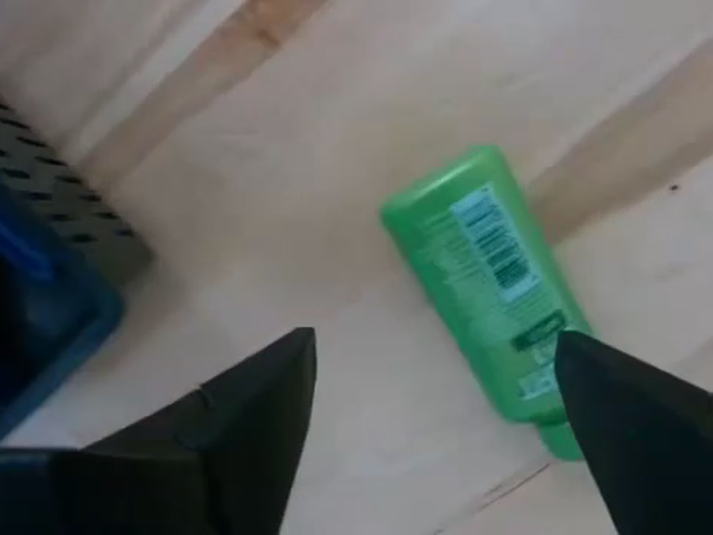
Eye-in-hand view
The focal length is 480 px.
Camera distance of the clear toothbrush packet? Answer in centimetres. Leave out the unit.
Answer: Not in this picture.
Of the loose green bottle and the spot at (x=407, y=489), is the latter farther from the camera?
Answer: Yes.
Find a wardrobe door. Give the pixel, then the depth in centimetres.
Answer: No wardrobe door visible.
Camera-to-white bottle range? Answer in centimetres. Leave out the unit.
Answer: Not in the image.
